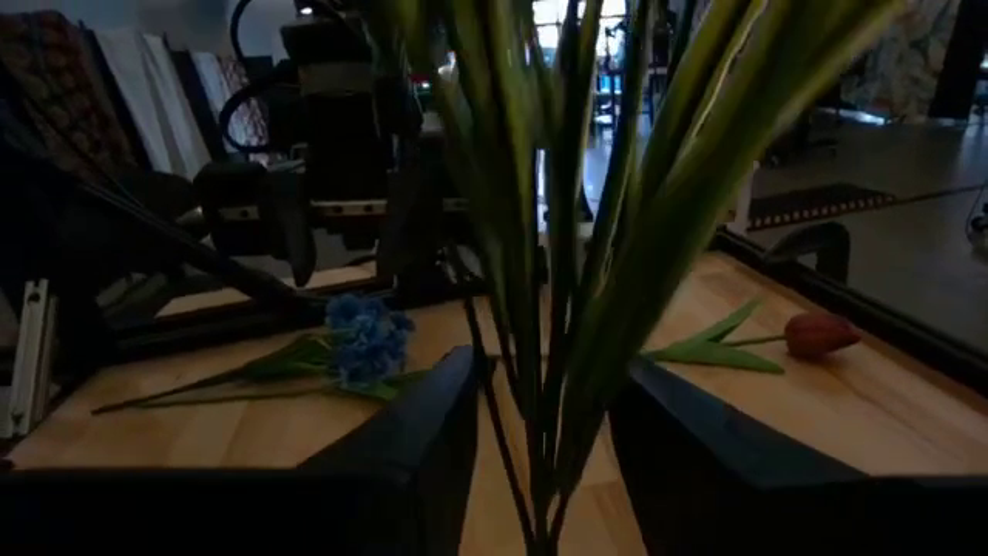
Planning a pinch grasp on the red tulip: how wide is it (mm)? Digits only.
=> 32
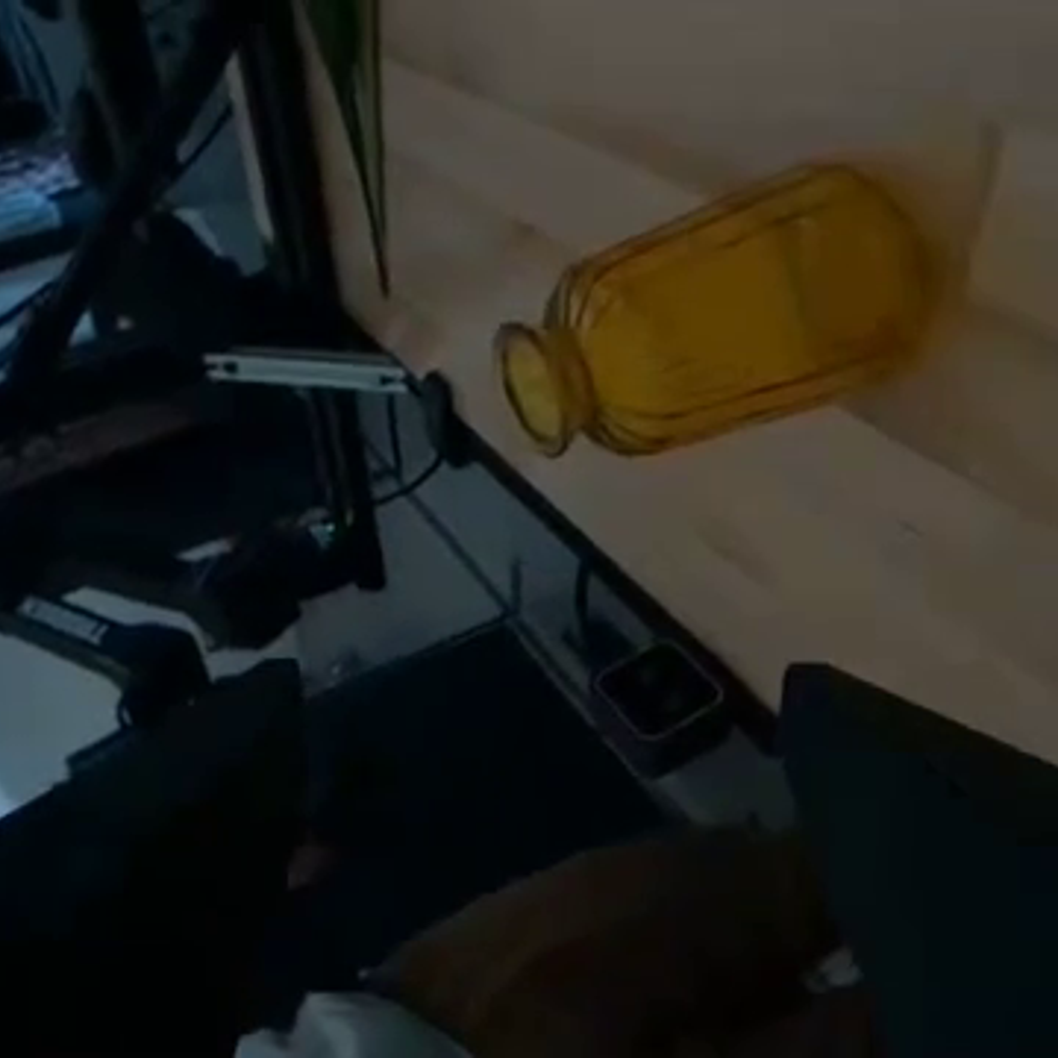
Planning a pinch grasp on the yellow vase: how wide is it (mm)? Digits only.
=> 54
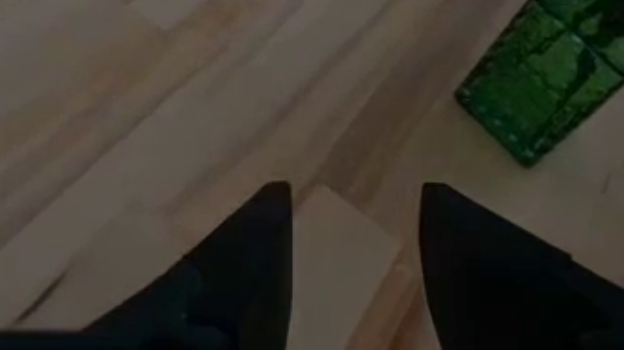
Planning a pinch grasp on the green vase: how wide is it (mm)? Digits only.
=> 51
